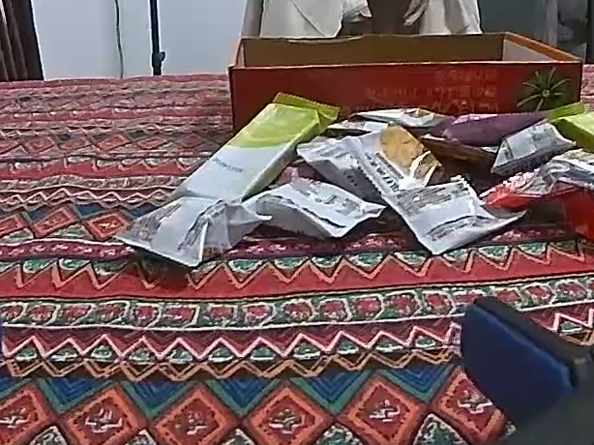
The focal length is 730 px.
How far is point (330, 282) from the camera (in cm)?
36.6
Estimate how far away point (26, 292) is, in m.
0.367
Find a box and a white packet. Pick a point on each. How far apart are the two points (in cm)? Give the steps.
Box: at (489, 73), depth ~ 61.3 cm
White packet: at (311, 208), depth ~ 42.9 cm
Offset in the image plane ~ 20.3 cm
Depth offset = 61.3 - 42.9 = 18.4 cm
Straight-line distance = sqrt(offset in the image plane**2 + depth offset**2) = sqrt(20.3**2 + 18.4**2) = 27.4 cm
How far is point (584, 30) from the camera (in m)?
2.422
